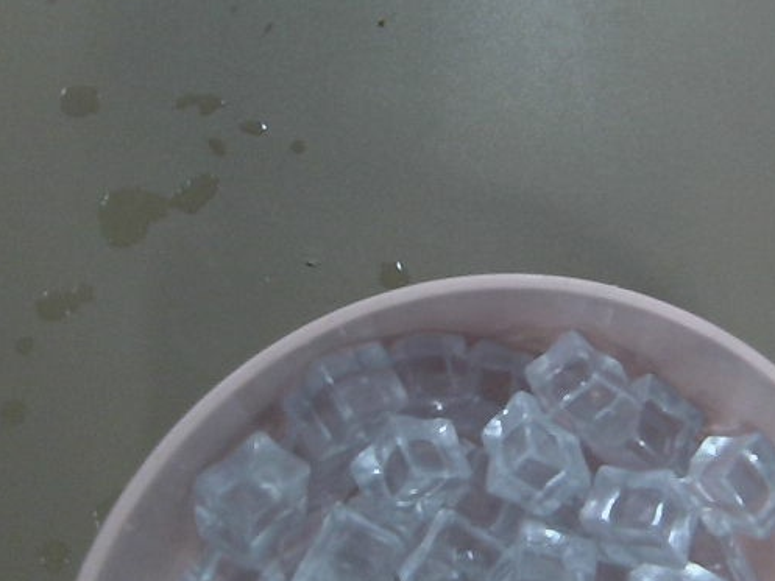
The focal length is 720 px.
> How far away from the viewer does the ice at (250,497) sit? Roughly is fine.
About 18 centimetres from the camera.
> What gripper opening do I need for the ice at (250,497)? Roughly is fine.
My estimate is 3 centimetres.
